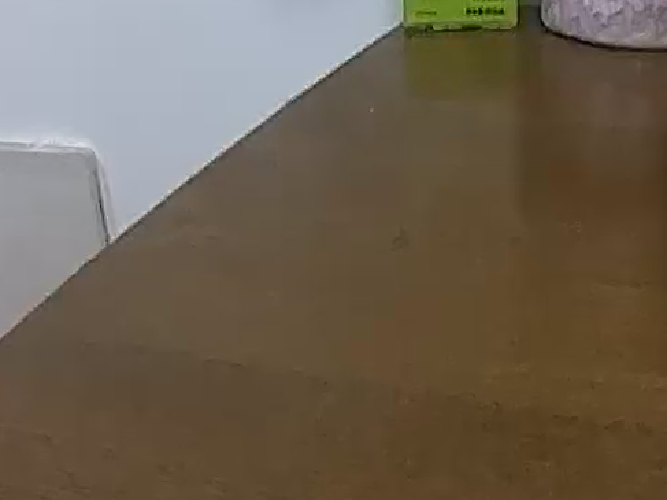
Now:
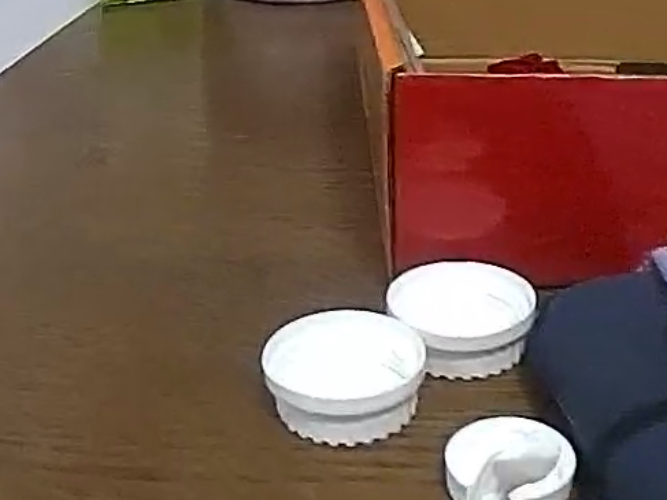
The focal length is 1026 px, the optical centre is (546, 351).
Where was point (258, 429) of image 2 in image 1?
out of view
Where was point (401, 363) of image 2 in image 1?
out of view
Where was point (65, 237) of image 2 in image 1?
[351, 342]
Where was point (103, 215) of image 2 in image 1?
[399, 316]
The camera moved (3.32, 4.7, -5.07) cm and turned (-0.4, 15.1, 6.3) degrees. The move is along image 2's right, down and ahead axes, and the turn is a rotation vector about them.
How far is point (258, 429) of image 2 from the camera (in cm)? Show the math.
Same point in image 1: out of view, so can't triangulate
Depth ≈ 25.4 cm
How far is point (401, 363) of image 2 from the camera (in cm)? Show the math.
Same point in image 1: out of view, so can't triangulate
Depth ≈ 25.5 cm
